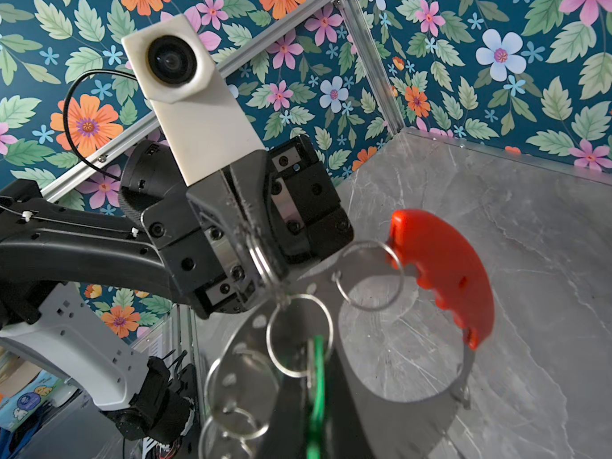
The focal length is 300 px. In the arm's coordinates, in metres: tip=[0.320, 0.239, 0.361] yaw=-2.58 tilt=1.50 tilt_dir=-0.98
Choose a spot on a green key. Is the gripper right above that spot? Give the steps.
Green key: pixel (317, 372)
Going straight down, the gripper lands: below the image
Offset right in the image ~ 0.009 m
Offset up in the image ~ -0.012 m, ignoring height (the point only appears above the landing spot because of the viewpoint)
Image right, in the arm's axes = (cos(yaw), sin(yaw)) = (cos(-2.58), sin(-2.58)) = (-0.846, -0.533)
Image up, in the arm's axes = (-sin(yaw), cos(yaw)) = (0.533, -0.846)
Move = offset right * image right + offset up * image up = 0.009 * (-0.846, -0.533) + (-0.012) * (0.533, -0.846) = (-0.014, 0.005) m
New position = tip + move = (0.320, 0.239) + (-0.014, 0.005) = (0.306, 0.244) m
Length of the move = sqrt((-0.014)**2 + 0.005**2) = 0.015 m
Lined up (within 0.02 m)? 0.015 < 0.02, so yes
